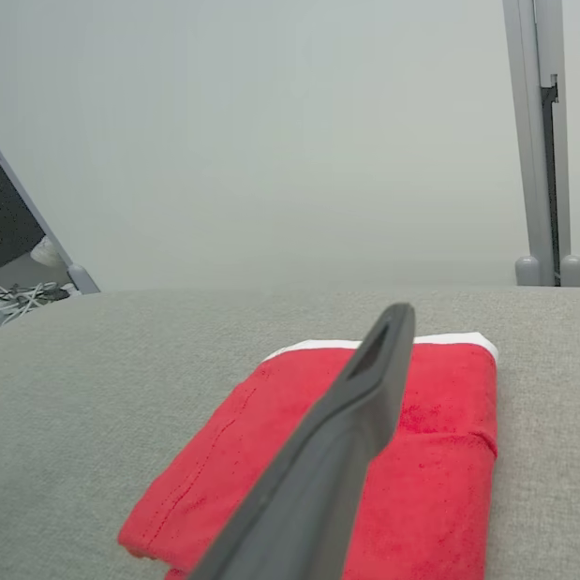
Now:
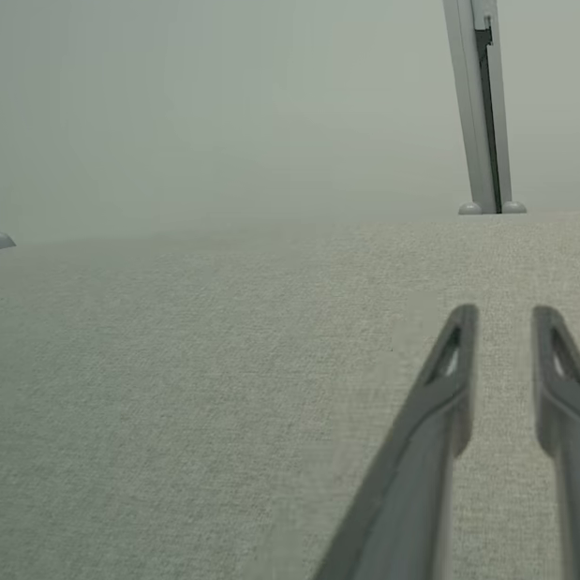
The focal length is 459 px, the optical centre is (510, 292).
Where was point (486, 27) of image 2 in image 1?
[552, 85]
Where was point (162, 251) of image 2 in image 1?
[225, 320]
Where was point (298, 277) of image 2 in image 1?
hidden
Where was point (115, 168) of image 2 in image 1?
[185, 212]
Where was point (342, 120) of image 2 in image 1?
[403, 174]
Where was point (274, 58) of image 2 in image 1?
[339, 114]
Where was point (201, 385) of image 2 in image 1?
hidden
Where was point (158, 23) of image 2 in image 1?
[231, 80]
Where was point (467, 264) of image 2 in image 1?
[534, 364]
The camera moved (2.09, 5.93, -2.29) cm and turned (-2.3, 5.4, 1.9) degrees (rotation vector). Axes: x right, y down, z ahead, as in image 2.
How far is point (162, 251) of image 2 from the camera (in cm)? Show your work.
Same point in image 1: (225, 320)
Lens distortion: too large to triangulate
Depth by eye ≈ 43.6 cm
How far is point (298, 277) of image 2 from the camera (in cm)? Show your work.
Same point in image 1: hidden, so can't triangulate
Depth by eye ≈ 35.5 cm
